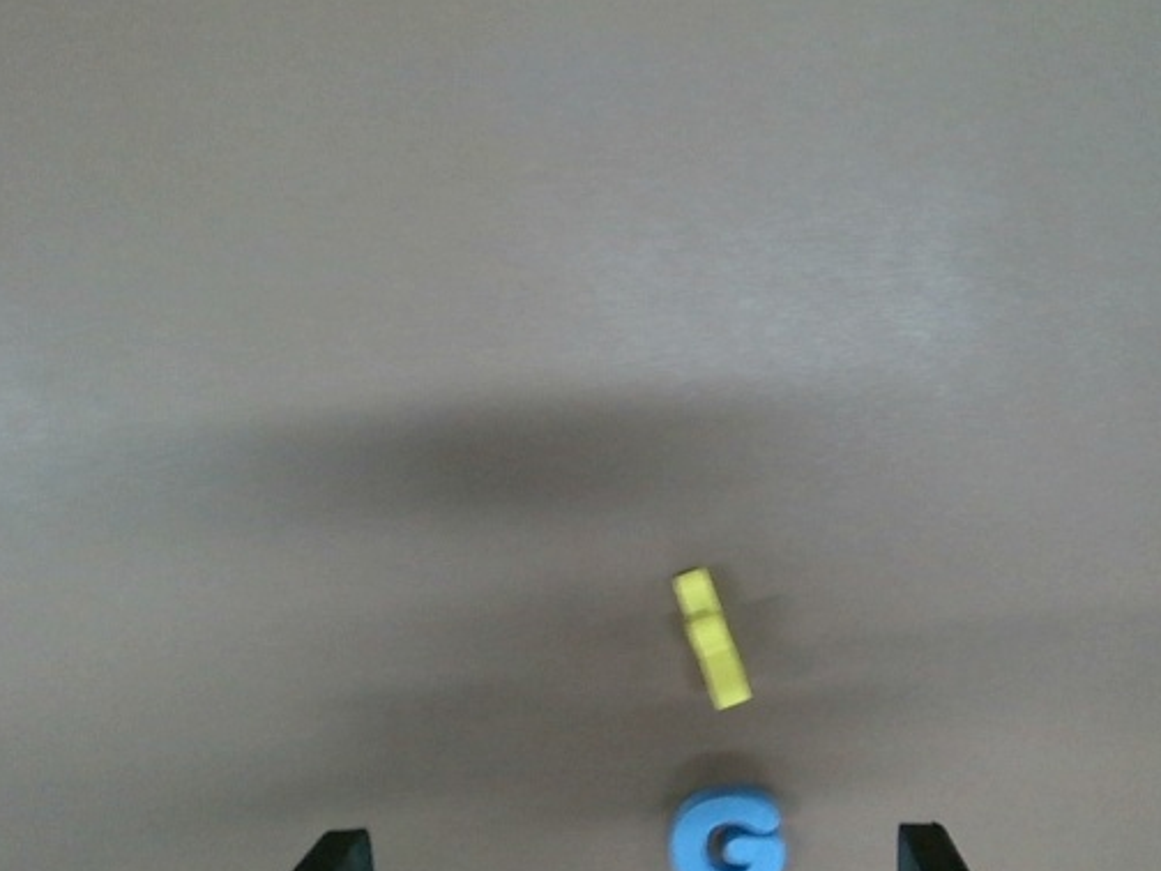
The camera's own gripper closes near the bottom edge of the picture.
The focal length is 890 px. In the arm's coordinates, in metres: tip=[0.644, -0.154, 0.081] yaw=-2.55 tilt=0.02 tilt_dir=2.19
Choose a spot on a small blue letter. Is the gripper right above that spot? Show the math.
Small blue letter: at (729, 856)
Spot straight below the gripper: (654, 688)
Gap right in the image: about 0.020 m
Gap up in the image: about -0.046 m
Image right, in the arm's axes = (cos(yaw), sin(yaw)) = (cos(-2.55), sin(-2.55)) = (-0.830, -0.558)
Image up, in the arm's axes = (-sin(yaw), cos(yaw)) = (0.558, -0.830)
Move = gap right * image right + gap up * image up = 0.020 * (-0.830, -0.558) + (-0.046) * (0.558, -0.830) = (-0.042, 0.027) m
Target = tip + move = (0.644, -0.154) + (-0.042, 0.027) = (0.602, -0.127) m
Length of the move = sqrt((-0.042)^2 + 0.027^2) = 0.050 m
Lined up (within 0.02 m)? 0.050 >= 0.02, so no
